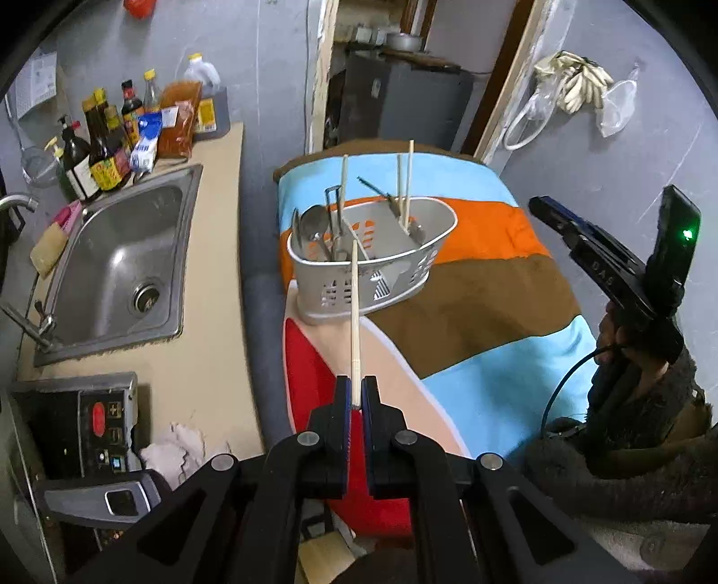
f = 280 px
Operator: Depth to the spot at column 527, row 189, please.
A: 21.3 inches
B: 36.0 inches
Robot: B: 36.0 inches
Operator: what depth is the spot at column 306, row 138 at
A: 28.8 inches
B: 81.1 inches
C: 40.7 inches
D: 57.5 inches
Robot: A: 28.8 inches
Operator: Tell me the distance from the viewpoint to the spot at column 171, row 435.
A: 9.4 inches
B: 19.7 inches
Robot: A: 9.4 inches
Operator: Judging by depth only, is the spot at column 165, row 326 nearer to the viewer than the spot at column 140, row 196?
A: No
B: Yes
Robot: B: Yes
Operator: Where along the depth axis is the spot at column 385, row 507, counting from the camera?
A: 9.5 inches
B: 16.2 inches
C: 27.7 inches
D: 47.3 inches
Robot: A: 9.5 inches
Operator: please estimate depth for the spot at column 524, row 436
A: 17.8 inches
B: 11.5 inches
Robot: B: 11.5 inches
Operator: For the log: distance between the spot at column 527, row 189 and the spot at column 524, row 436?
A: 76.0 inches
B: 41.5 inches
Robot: B: 41.5 inches
